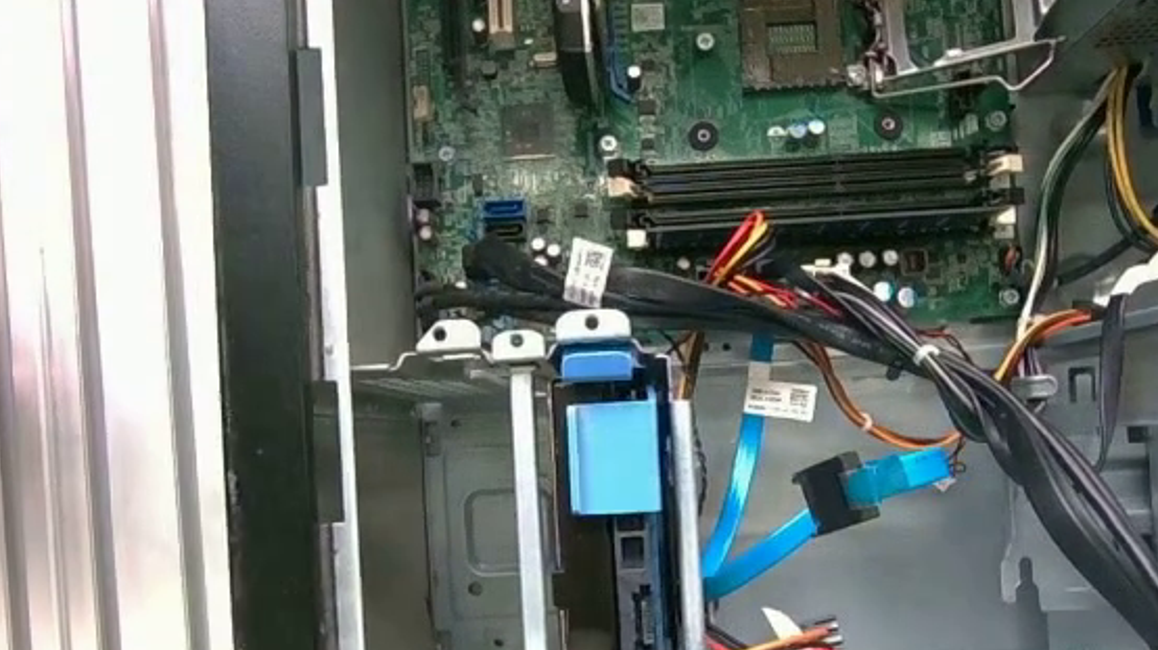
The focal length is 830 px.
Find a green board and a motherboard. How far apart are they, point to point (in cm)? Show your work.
Green board: pixel (500, 132), depth ≈ 33.8 cm
Motherboard: pixel (636, 76), depth ≈ 32.7 cm
Offset across the image ≈ 5.8 cm
Depth offset = 33.8 − 32.7 = 1.1 cm
Total distance = √(offset across the image² + depth offset²) = √(5.8² + 1.1²) = 5.9 cm
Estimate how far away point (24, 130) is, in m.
0.363
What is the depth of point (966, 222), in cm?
31.4
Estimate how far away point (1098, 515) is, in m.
0.237
